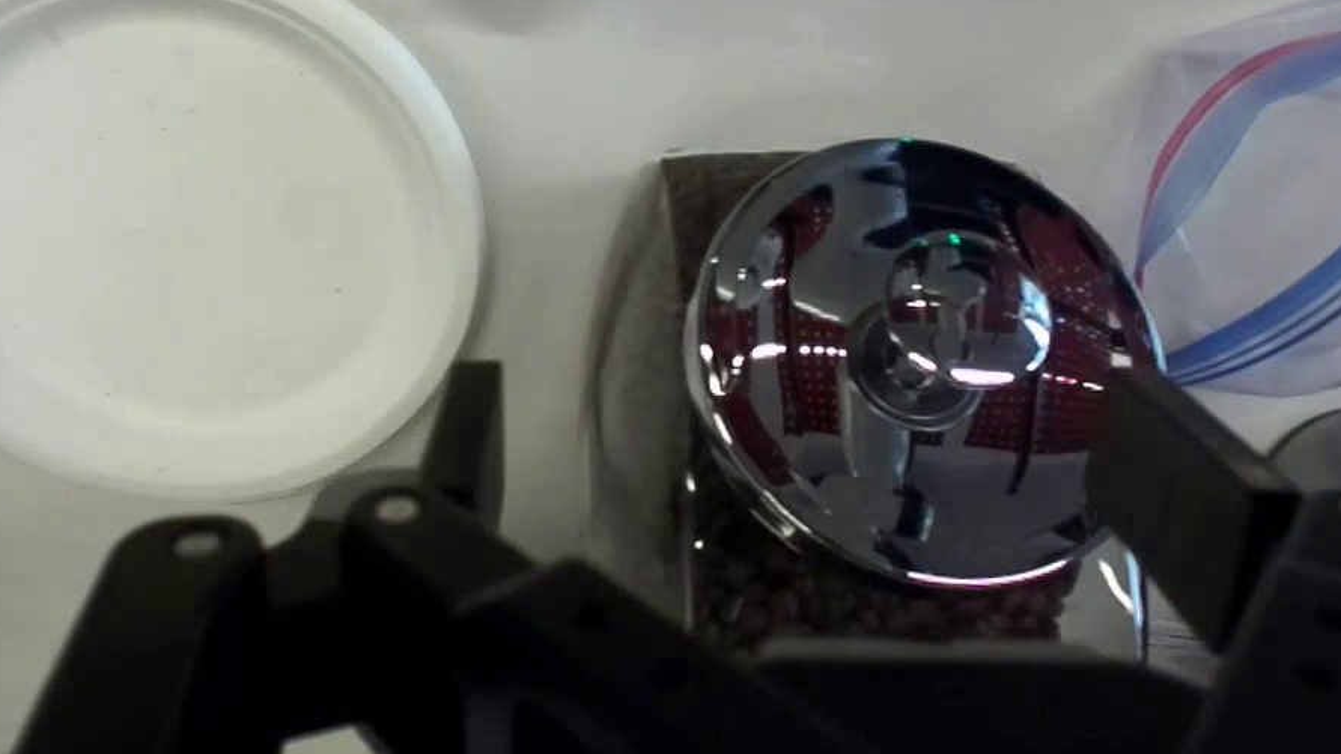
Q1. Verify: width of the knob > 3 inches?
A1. No.

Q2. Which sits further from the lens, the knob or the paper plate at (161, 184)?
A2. paper plate

